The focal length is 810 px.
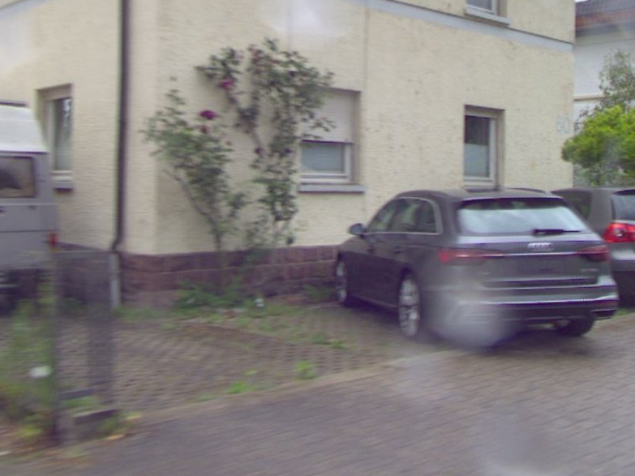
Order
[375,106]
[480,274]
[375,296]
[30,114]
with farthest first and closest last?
[375,106], [30,114], [375,296], [480,274]

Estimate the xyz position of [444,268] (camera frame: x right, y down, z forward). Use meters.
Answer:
(1.07, 0.25, 7.00)

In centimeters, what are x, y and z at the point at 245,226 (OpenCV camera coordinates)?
(-94, -15, 1035)

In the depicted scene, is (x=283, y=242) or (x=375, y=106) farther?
(x=375, y=106)

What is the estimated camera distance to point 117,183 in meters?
10.0

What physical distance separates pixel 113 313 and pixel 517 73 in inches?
334

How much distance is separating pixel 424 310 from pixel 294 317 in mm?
2299

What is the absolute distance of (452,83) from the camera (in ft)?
43.2

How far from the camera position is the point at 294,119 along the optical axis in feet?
33.0

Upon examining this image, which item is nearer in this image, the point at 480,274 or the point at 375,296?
the point at 480,274

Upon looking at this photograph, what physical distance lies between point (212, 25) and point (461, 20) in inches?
203

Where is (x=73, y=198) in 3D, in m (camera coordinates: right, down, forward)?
(-3.38, -0.53, 10.96)

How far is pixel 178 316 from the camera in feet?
30.2

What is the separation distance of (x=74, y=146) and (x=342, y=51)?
397 cm

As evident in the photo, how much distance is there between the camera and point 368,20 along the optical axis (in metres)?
11.7

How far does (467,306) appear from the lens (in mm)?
6935

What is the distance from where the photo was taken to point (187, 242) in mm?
9756

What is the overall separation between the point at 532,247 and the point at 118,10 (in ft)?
19.6

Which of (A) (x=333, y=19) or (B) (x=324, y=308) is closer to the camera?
(B) (x=324, y=308)

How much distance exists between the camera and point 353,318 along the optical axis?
939cm

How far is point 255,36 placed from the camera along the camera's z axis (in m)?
10.3

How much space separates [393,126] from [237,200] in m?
3.64

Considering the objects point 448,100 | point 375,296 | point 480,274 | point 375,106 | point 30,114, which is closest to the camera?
point 480,274
